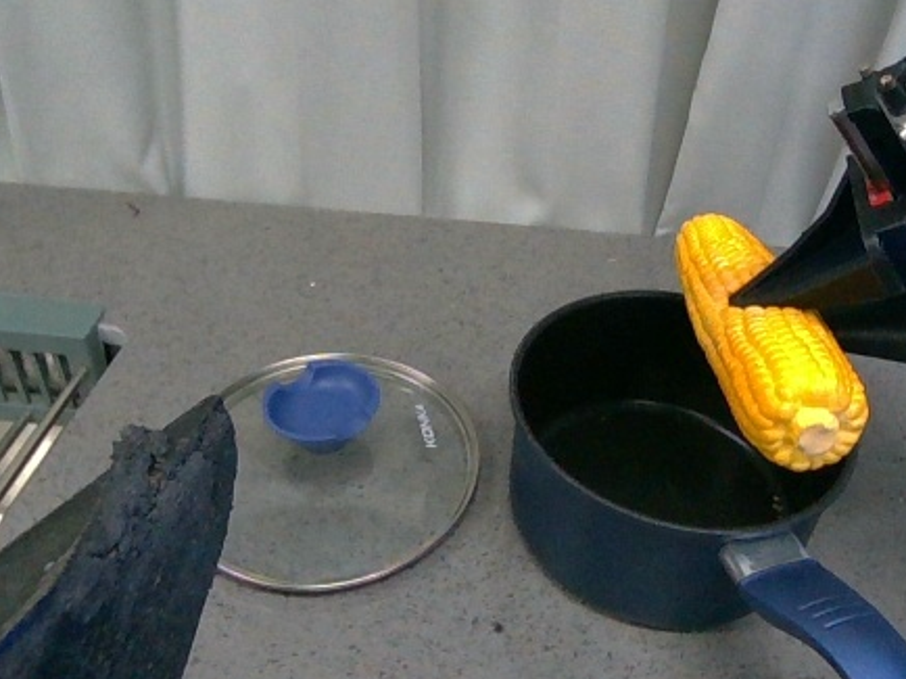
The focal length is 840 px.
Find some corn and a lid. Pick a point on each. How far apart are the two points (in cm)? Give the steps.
Corn: at (794, 389), depth: about 30.8 cm
Lid: at (328, 533), depth: about 43.6 cm
Gap in the image plane: about 21.9 cm
Depth gap = 43.6 - 30.8 = 12.8 cm
Total distance = sqrt(gap in the image plane^2 + depth gap^2) = sqrt(21.9^2 + 12.8^2) = 25.4 cm
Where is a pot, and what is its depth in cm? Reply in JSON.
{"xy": [593, 387], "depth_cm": 50.8}
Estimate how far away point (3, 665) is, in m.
0.06
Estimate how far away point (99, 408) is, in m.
0.51
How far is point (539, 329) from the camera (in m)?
0.45
